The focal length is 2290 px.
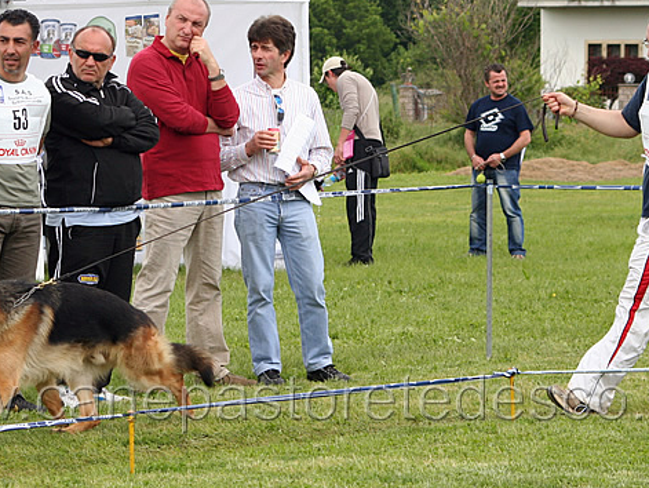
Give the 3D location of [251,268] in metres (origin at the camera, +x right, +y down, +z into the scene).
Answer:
(-0.43, 0.14, 13.42)

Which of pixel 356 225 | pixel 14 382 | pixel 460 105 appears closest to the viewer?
pixel 14 382

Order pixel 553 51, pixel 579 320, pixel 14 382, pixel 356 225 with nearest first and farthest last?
1. pixel 14 382
2. pixel 579 320
3. pixel 356 225
4. pixel 553 51

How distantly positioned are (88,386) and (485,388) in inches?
96.7

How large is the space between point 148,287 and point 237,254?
9288 mm

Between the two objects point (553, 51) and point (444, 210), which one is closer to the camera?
point (444, 210)

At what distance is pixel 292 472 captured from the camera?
31.8 feet

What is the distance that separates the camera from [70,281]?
11.9 m

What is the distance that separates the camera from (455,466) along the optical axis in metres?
9.75

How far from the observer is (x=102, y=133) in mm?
11759

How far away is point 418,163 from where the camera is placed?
48.5 meters

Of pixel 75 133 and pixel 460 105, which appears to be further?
pixel 460 105

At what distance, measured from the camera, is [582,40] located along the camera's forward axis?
74439 millimetres

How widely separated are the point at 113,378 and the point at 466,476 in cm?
465

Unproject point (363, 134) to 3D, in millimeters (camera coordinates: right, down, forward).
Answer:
(394, -1118, 23408)

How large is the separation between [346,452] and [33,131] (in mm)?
2433

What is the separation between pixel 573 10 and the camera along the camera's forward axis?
2918 inches

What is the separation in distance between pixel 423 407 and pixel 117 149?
6.85ft

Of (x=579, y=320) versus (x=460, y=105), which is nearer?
(x=579, y=320)

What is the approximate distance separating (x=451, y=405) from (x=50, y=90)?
8.66 ft

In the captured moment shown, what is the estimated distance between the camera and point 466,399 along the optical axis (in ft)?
40.2

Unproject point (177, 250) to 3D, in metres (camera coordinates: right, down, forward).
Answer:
(-0.83, 0.04, 12.97)

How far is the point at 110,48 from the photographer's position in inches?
470
